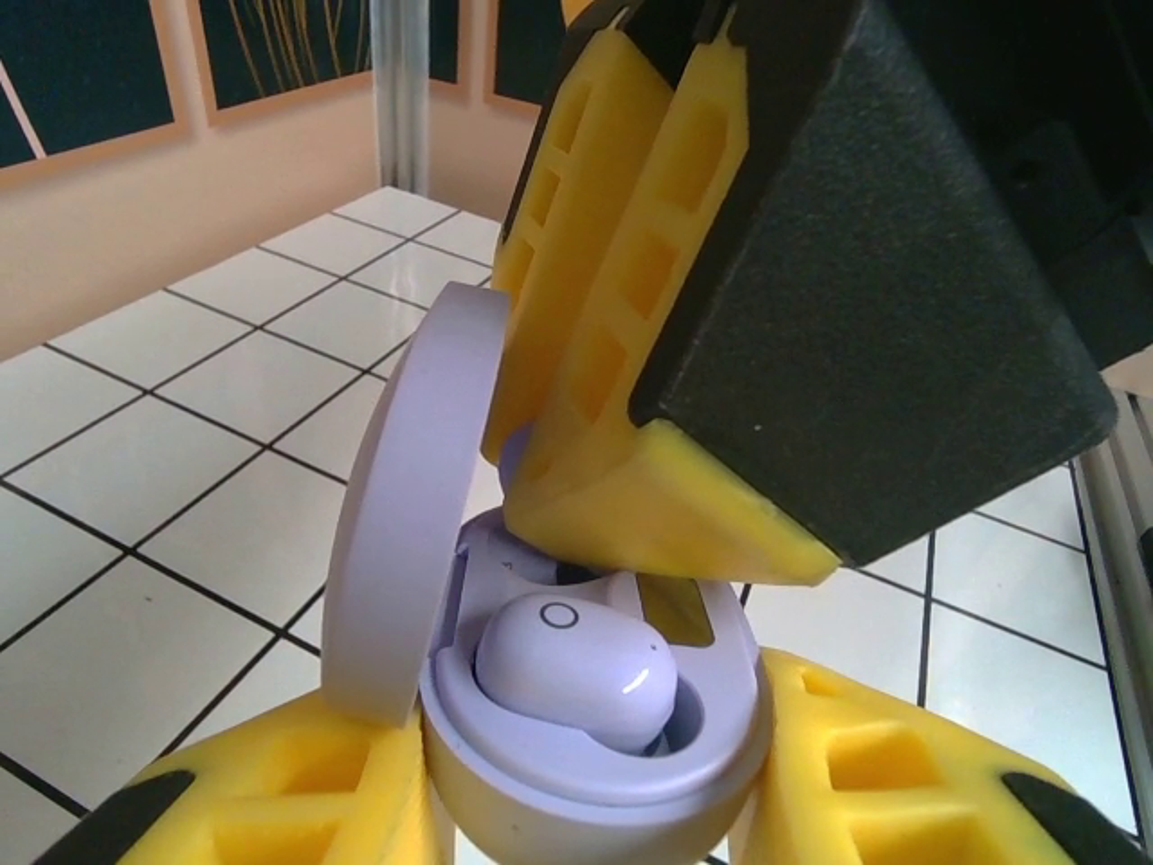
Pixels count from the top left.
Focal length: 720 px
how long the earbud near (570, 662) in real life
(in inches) About 0.8 inches.
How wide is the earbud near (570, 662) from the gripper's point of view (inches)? Something like 0.5 inches.
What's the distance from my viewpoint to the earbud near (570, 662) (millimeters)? It's roughly 65 millimeters from the lens.
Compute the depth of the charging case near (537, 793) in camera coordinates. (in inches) Looks like 2.5 inches.
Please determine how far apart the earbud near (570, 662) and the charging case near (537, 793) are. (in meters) About 0.012 meters, straight-line.
